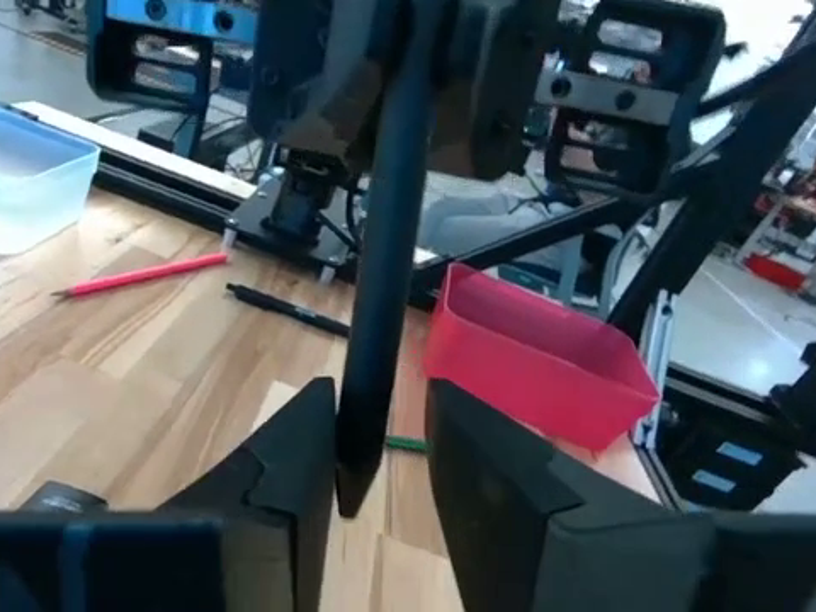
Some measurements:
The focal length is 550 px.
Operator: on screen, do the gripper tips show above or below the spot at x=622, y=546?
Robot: The gripper tips appear above the spot at x=622, y=546 in the picture.
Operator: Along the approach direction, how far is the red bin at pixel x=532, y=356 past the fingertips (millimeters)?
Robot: 300 mm more.
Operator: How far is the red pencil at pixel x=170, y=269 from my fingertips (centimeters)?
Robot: 40 cm from the fingertips.
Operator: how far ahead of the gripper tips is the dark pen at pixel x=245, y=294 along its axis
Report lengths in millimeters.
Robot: Estimated 360 mm.
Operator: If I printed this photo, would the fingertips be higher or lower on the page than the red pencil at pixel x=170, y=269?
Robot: In the photo, the fingertips appear lower than the red pencil at pixel x=170, y=269.
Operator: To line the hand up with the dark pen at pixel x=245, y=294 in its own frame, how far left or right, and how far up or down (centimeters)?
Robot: Move the gripper 9 cm to the left and 10 cm down.
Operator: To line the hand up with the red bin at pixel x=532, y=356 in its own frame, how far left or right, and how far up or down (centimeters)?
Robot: In gripper coordinates, pointing the fingers straight at the red bin at pixel x=532, y=356 calls for a shift of 14 cm to the right and 13 cm down.
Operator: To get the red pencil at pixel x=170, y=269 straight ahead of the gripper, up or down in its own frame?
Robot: It's down in the gripper's frame.
